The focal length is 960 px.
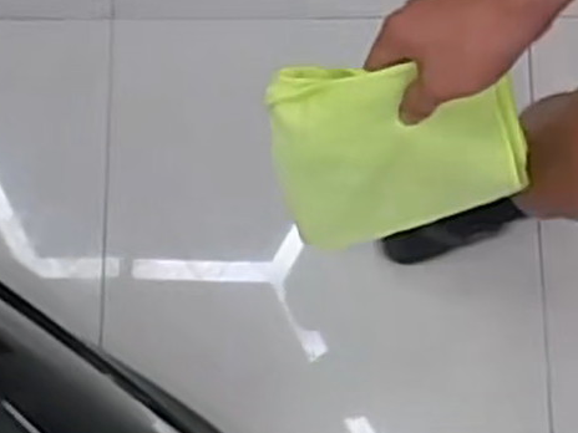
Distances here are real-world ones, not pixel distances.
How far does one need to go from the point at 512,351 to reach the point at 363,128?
0.76 metres

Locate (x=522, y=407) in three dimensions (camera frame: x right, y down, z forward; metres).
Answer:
(0.321, 0.262, 1.320)

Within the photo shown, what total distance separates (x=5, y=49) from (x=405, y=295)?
0.65m

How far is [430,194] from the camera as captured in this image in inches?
29.33

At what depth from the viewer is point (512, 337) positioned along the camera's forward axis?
1.34m

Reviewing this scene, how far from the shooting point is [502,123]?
2.207 ft

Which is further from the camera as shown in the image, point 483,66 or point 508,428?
point 508,428

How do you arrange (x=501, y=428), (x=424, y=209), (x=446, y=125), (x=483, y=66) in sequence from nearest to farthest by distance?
(x=483, y=66), (x=446, y=125), (x=424, y=209), (x=501, y=428)

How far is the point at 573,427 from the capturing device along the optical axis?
131.0 centimetres

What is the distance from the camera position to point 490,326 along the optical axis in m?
1.34

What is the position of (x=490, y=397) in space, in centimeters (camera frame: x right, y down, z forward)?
(27.8, 24.9, 132.6)

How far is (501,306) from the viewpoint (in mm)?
1342

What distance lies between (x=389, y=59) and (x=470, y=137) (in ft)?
0.28

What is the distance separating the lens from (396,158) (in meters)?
0.69

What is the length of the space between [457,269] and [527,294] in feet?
0.34

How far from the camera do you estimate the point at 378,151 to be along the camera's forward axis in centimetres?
68.2

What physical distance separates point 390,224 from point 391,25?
20.9cm

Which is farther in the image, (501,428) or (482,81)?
(501,428)

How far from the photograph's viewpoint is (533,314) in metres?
1.34

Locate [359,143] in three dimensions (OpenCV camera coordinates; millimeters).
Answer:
(50, -52, 678)

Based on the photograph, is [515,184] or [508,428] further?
[508,428]

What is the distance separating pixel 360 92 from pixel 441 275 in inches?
28.82

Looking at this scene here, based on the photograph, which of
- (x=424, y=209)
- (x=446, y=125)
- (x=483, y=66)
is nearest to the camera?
(x=483, y=66)
